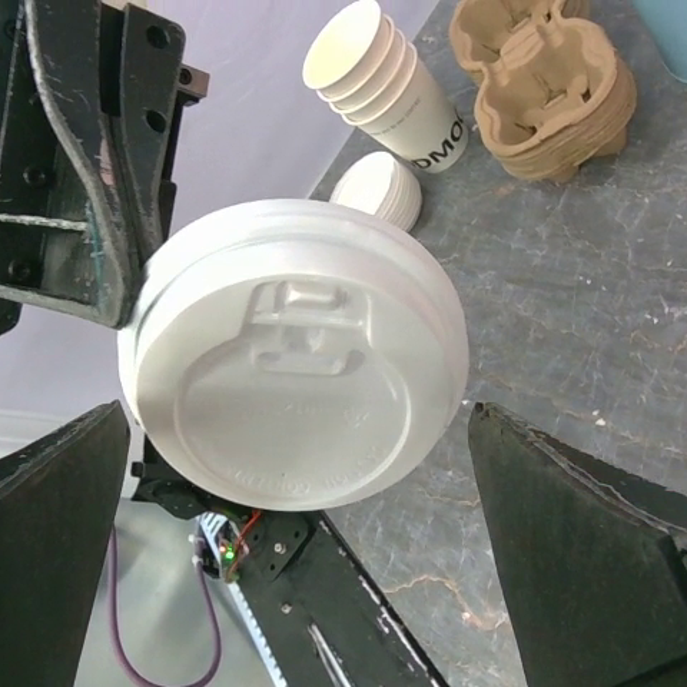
The white lid at (291, 347) has a width of 81 millimetres.
The white lid at (291, 347) has a depth from the camera of 144 millimetres.
